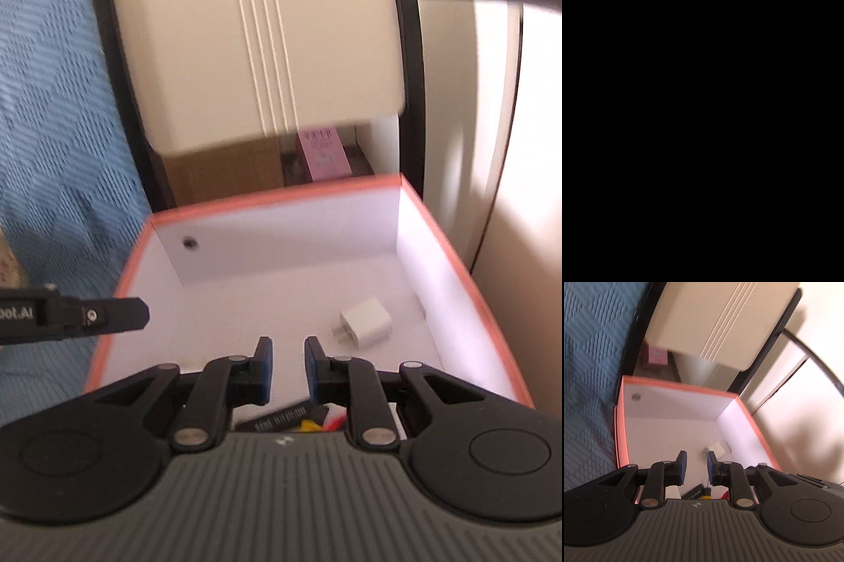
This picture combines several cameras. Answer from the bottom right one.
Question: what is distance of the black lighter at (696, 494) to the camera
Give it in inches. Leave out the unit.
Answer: 13.0

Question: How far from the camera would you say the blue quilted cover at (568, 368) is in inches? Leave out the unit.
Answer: 9.6

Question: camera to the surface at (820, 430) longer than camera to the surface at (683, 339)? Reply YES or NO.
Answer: YES

